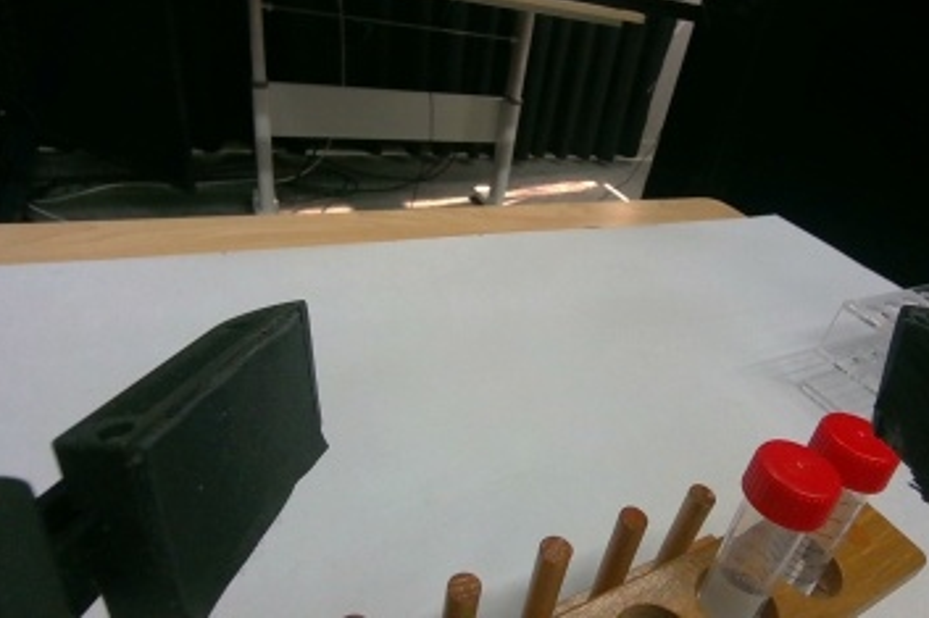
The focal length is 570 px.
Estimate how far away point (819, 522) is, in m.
0.133
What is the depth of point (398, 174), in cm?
213.2
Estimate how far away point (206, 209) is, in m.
1.664
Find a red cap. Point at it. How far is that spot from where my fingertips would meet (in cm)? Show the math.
Where the fingertips would meet: pixel (594, 336), depth ≈ 11.2 cm
Red cap: pixel (790, 479), depth ≈ 13.4 cm
Forward = object depth - fingertip depth = 13.4 - 11.2 = 2.2 cm
Right of the fingertips ≈ 4.8 cm
Down from the fingertips ≈ 3.5 cm
Total distance = √(forward² + right² + down²) = √(2.2² + 4.8² + 3.5²) = 6.3 cm
